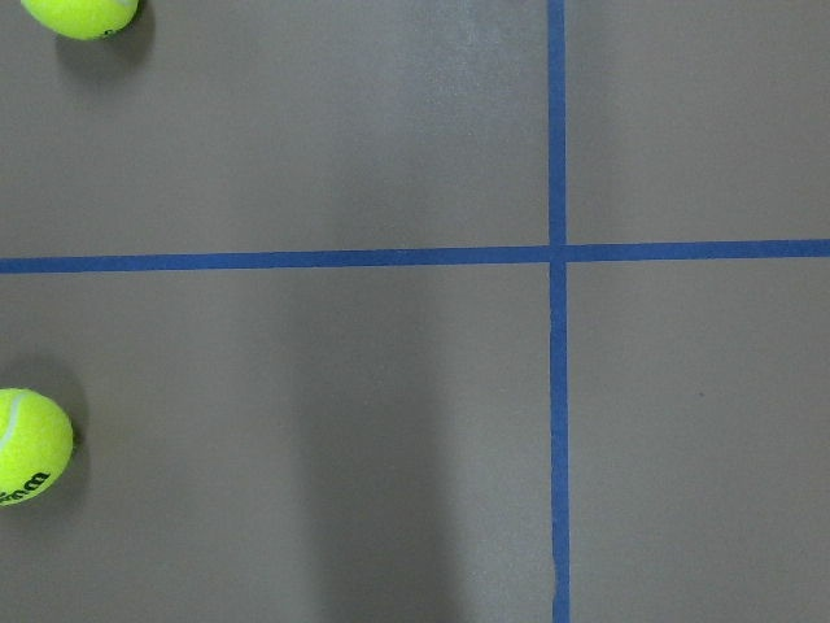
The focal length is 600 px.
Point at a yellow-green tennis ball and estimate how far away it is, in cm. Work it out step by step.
Location: (35, 428)
Endpoints: (36, 393), (36, 495)
Size in the image = 495 − 393 = 102 px
Real size ≈ 5.9 cm
Depth = focal length × real size / size in the image = 600 × 5.9 / 102 = 34.7 cm
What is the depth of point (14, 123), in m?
0.398
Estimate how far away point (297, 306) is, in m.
0.378
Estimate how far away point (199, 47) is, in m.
0.385
